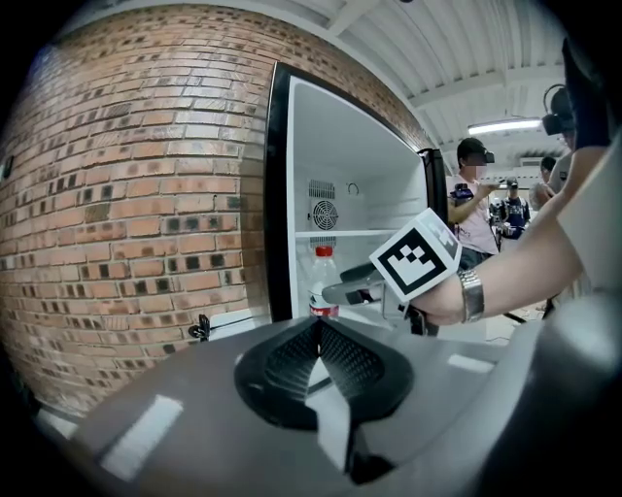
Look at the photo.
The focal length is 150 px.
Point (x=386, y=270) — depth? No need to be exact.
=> roughly 15 centimetres
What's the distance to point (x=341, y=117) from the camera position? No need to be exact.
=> roughly 19 centimetres
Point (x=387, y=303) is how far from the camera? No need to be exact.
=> roughly 16 centimetres
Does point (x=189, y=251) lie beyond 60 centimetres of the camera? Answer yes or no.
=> no
